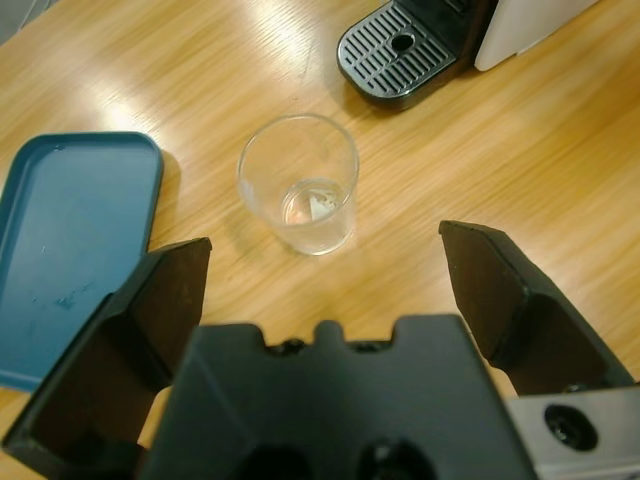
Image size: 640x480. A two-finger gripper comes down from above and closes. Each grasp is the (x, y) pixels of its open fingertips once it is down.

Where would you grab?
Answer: [[243, 214], [365, 158]]

